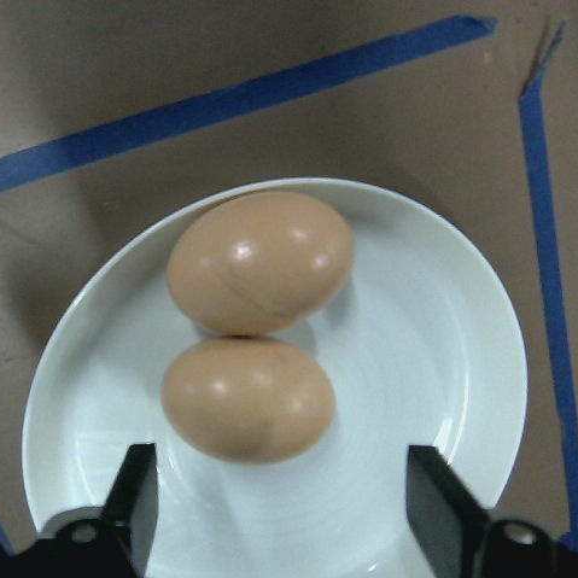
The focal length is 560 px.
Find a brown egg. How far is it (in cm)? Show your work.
Position in the image: (244, 398)
Opposite edges: (162, 400), (334, 400)
Size in pixels = 334 - 162 = 172 px
Actual size ≈ 5.7 cm
Distance from the camera = focal length × actual size / size in pixels = 560 × 5.7 / 172 = 18.6 cm
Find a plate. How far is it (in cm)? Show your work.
Position in the image: (416, 344)
Opposite edges: (34, 378), (525, 378)
Size in pixels = 525 - 34 = 491 px
Actual size ≈ 18.1 cm
Distance from the camera = focal length × actual size / size in pixels = 560 × 18.1 / 491 = 20.6 cm
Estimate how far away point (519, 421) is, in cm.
21.9
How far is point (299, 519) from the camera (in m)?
0.23
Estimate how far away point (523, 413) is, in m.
0.22
